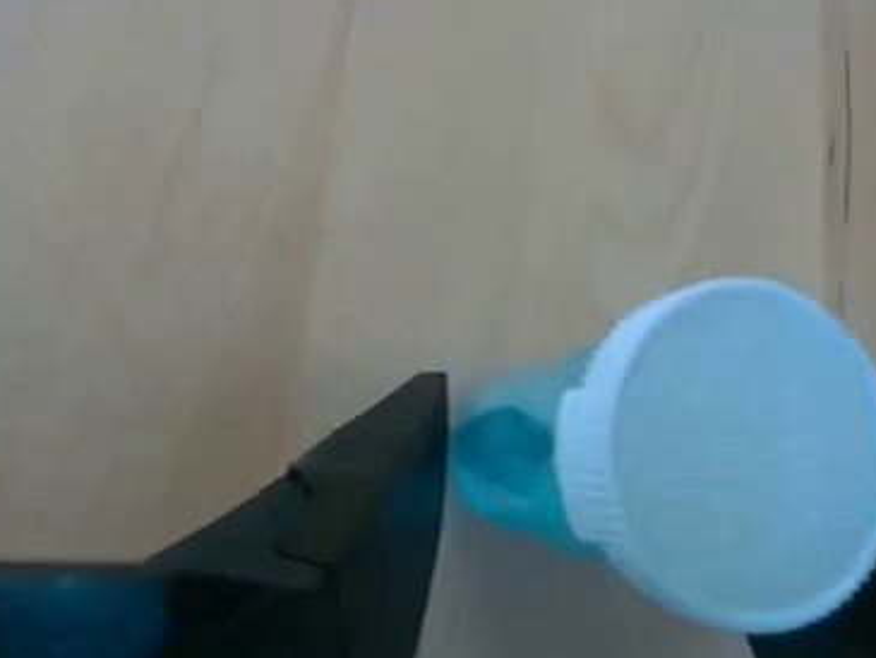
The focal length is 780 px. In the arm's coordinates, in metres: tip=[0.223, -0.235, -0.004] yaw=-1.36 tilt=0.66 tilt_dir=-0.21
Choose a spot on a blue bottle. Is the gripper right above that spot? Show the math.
Blue bottle: at (726, 450)
Spot straight below the gripper: (586, 413)
Gap right in the picture ≈ -0.009 m (measured parallel to the ground, though from here the point appears right of the landing spot)
Gap up in the picture ≈ -0.006 m
Picture right, in the arm's axes = (cos(yaw), sin(yaw)) = (cos(-1.36), sin(-1.36)) = (0.209, -0.978)
Picture up, in the arm's axes = (-sin(yaw), cos(yaw)) = (0.978, 0.209)
Move = gap right × picture right + gap up × picture up = -0.009 × (0.209, -0.978) + (-0.006) × (0.978, 0.209) = (-0.008, 0.008) m
Goal = tip + move = (0.223, -0.235) + (-0.008, 0.008) = (0.215, -0.227) m
Distance to move = √((-0.008)² + 0.008²) = 0.011 m
Lined up (within 0.02 m)? 0.011 < 0.02, so yes
